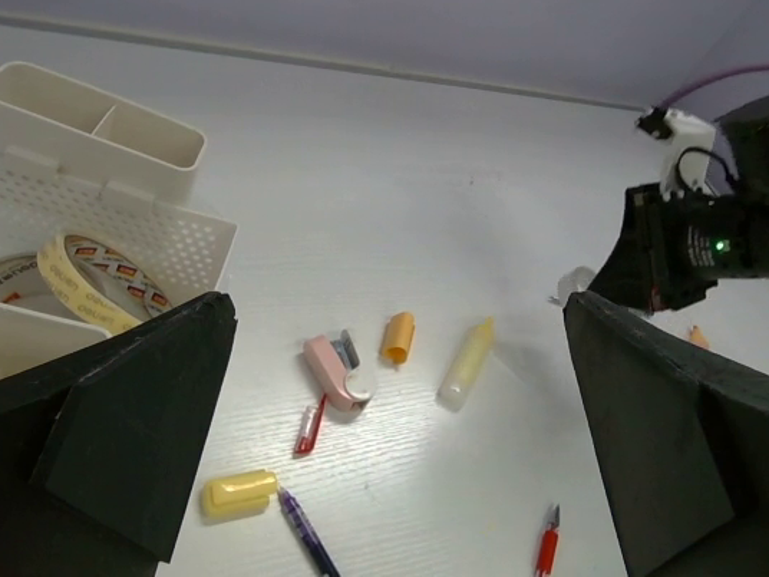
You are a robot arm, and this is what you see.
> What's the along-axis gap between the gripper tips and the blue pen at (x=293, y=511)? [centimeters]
1.3 centimeters more.
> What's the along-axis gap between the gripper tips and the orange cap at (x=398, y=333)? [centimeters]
15.8 centimeters more.
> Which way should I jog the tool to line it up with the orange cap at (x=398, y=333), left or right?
The answer is left.
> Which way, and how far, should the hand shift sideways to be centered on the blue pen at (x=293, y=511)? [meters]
0.079 meters to the left, roughly.
